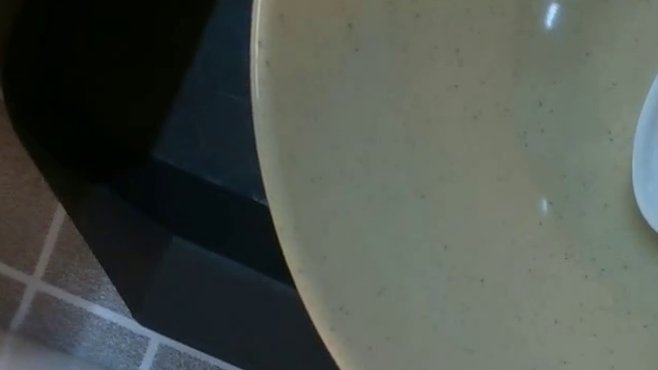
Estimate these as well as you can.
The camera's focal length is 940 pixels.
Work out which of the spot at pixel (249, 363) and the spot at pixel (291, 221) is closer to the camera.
Looks like the spot at pixel (291, 221).
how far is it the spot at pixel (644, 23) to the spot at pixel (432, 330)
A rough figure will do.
It's about 4 in.
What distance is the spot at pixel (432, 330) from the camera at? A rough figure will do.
The camera is 8 in from the spot at pixel (432, 330).
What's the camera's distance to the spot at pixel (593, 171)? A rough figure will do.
Looks like 10 in.
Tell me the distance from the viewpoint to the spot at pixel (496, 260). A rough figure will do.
Roughly 9 in.
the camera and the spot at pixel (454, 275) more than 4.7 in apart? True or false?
True
